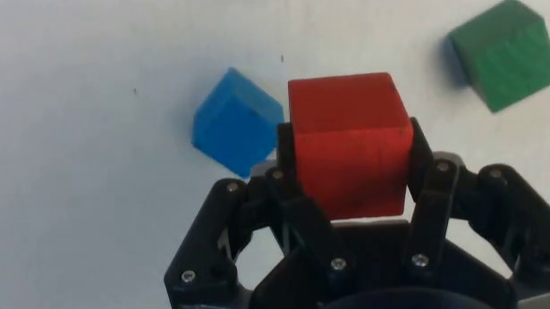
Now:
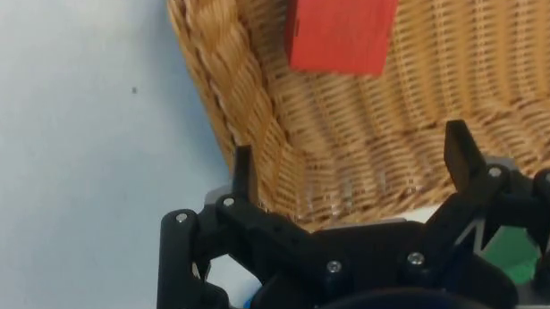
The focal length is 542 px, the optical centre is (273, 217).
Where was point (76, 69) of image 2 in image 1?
out of view
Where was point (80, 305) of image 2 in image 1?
[12, 98]
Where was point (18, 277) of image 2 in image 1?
out of view
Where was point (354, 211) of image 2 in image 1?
out of view
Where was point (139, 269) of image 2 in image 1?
[77, 51]
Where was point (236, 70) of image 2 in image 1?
out of view
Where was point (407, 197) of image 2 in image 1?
out of view
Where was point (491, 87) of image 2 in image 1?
out of view
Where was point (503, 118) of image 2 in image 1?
out of view
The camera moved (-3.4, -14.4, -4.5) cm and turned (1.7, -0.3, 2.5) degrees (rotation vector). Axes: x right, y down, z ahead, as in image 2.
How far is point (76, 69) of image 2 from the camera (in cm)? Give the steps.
Same point in image 1: out of view, so can't triangulate
Estimated depth ~ 34.5 cm
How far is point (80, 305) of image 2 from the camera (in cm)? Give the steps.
Same point in image 1: (12, 98)
Lens distortion: small
Without the rotation = (12, 98) rotated by (-1.7, 0.3, -2.5) degrees = (12, 126)
Parallax in y = 126 - 305 = -179 px
Pixels from centre = 126 - 217 = -91 px
Depth = (focal length * move down - pixels from centre * move ahead) / parallax = (542 * (-14.4) - (-91) * (-4.5)) / (-179) = (-7804.8 - 409.5) / (-179) = -8214.3 / (-179) = 45.9 cm
